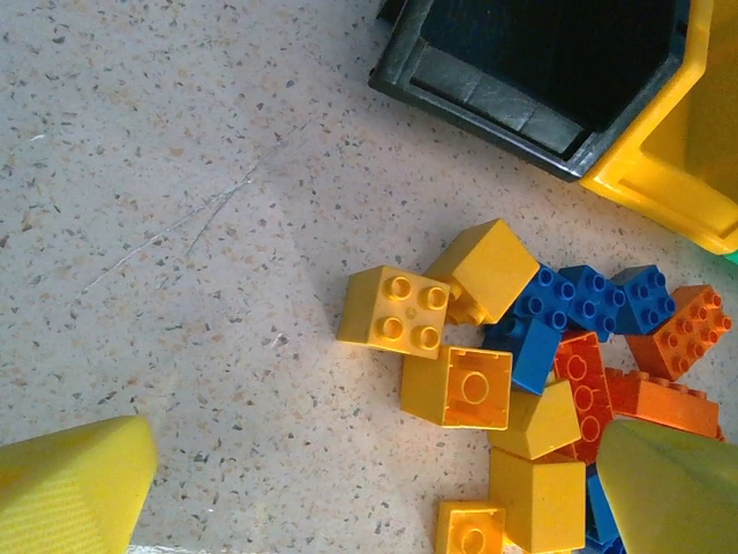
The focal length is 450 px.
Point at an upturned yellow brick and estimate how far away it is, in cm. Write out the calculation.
Location: (458, 387)
Endpoints: (401, 383), (510, 390)
Size in the image = √((510 - 401)² + (390 - 383)²) = 109 px
Physical size ≈ 4.8 cm
Depth = focal length × physical size / size in the image = 450 × 4.8 / 109 = 19.8 cm
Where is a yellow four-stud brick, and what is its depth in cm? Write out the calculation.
Location: (394, 312)
Endpoints: (386, 349), (403, 270)
Size in the image = √((403 - 386)² + (349 - 270)²) = 81 px
Physical size ≈ 3.1 cm
Depth = focal length × physical size / size in the image = 450 × 3.1 / 81 = 17.2 cm
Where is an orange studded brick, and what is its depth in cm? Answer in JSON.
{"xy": [680, 329], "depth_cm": 25.9}
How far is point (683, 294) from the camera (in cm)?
28.1
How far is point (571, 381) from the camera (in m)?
0.229
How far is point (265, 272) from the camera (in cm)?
19.6
